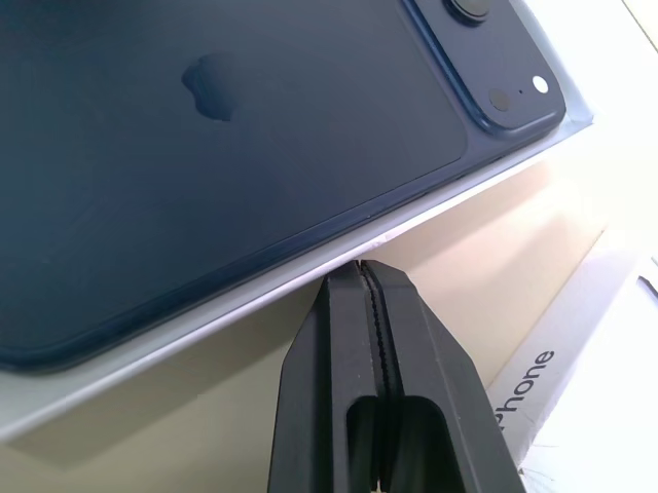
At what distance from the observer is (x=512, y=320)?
0.424 ft

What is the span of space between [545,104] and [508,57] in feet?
0.059

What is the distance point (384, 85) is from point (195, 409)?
0.287 feet

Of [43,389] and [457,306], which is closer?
[43,389]

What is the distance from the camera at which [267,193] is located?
0.271 ft

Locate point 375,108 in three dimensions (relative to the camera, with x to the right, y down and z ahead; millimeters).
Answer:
(13, -33, 98)

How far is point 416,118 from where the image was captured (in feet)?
0.333

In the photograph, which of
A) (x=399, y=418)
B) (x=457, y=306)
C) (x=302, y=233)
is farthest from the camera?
(x=457, y=306)

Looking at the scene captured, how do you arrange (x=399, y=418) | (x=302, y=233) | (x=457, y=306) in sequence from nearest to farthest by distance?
(x=399, y=418) → (x=302, y=233) → (x=457, y=306)

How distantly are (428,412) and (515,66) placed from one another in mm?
108

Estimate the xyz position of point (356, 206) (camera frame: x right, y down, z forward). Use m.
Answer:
(0.007, -0.008, 0.088)

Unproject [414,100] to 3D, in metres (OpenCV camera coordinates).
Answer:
(0.023, -0.037, 0.103)

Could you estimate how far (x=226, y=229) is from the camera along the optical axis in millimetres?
78

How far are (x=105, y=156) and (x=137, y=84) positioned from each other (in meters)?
0.017

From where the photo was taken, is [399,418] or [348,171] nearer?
[399,418]

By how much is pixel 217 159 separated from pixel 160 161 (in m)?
0.011

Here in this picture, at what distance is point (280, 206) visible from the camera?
0.083 metres

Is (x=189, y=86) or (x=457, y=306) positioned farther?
(x=457, y=306)

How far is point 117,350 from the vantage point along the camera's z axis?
0.072 meters

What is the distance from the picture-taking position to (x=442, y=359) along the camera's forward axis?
2.56 inches

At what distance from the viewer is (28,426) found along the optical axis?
68mm

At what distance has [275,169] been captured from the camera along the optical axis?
8.4 centimetres

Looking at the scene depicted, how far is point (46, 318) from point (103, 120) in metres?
0.038
